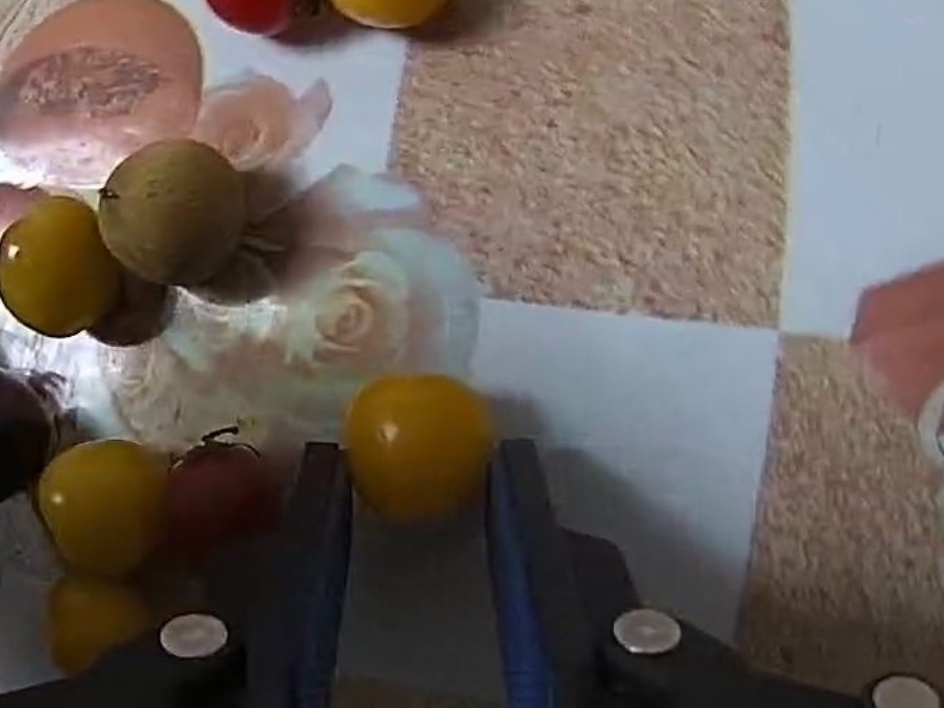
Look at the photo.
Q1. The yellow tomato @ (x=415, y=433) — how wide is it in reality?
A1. Probably around 0.8 inches.

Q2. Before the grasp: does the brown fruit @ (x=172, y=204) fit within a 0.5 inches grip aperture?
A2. no

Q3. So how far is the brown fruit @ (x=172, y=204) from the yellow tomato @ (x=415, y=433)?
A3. It's about 2.0 inches.

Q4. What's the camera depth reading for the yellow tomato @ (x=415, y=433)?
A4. The yellow tomato @ (x=415, y=433) sits about 4.5 inches away.

